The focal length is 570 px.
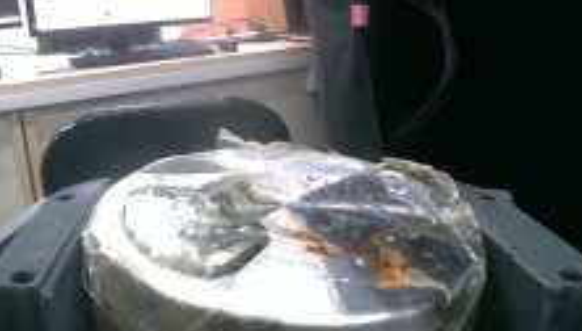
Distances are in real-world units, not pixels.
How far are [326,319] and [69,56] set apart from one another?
1857 mm

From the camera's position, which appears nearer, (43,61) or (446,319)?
(446,319)

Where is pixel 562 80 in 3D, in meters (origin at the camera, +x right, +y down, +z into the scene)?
(0.636, -0.201, 1.456)

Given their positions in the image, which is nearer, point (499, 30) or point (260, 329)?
point (260, 329)

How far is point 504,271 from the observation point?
0.273 ft

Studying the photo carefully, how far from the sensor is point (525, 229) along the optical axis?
0.090 meters

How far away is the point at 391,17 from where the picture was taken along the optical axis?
1603 mm

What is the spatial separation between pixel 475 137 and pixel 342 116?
0.379m

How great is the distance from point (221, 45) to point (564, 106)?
999 millimetres

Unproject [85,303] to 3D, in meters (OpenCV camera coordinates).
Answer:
(-0.030, 0.020, 0.081)

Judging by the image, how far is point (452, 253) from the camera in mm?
82

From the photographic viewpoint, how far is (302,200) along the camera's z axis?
89 millimetres

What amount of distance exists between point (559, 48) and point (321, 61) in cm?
57.5

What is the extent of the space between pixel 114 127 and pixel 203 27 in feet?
4.363

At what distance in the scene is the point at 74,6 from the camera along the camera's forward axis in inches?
66.77

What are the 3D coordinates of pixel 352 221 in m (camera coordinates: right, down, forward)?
(0.009, 0.008, 0.084)

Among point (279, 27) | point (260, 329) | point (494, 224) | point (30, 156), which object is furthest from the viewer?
point (279, 27)

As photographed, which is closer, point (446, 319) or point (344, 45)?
point (446, 319)

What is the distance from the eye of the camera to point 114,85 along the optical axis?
5.021 ft

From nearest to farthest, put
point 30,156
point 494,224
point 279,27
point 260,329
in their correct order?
point 260,329 → point 494,224 → point 30,156 → point 279,27

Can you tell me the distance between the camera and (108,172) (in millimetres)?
915

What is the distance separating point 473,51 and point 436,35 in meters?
0.110

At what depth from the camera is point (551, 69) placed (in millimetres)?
1468
